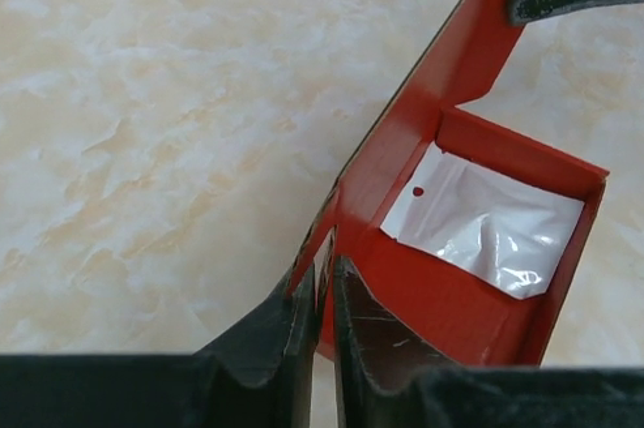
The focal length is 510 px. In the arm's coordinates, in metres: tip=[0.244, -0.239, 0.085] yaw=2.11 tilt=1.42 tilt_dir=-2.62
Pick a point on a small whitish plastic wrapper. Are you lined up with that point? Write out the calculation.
Small whitish plastic wrapper: at (485, 222)
Where the gripper would land if lowered straight down: (304, 341)
Offset right in the picture ≈ 0.083 m
Offset up in the picture ≈ 0.057 m
Picture right, in the arm's axes = (cos(yaw), sin(yaw)) = (cos(2.11), sin(2.11)) = (-0.513, 0.858)
Picture up, in the arm's axes = (-sin(yaw), cos(yaw)) = (-0.858, -0.513)
Move = offset right × picture right + offset up × picture up = 0.083 × (-0.513, 0.858) + 0.057 × (-0.858, -0.513) = (-0.091, 0.042) m
New position = tip + move = (0.244, -0.239) + (-0.091, 0.042) = (0.153, -0.197) m
Length of the move = √((-0.091)² + 0.042²) = 0.100 m
Lined up (within 0.02 m)? 0.100 ≥ 0.02, so no
